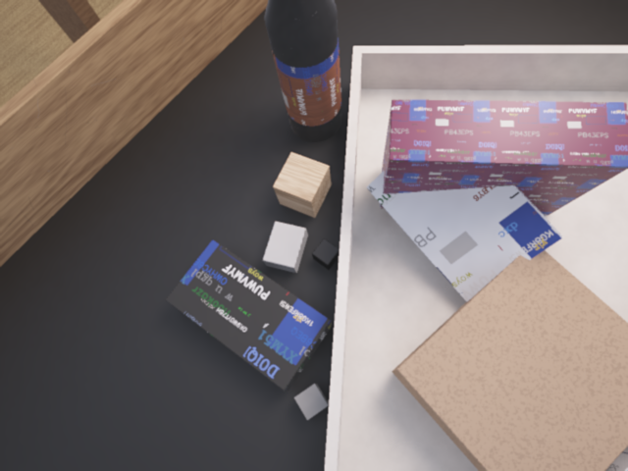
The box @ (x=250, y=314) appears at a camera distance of 48.9cm.
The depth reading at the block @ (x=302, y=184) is 52.2cm.
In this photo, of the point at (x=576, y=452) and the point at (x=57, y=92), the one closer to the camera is the point at (x=576, y=452).
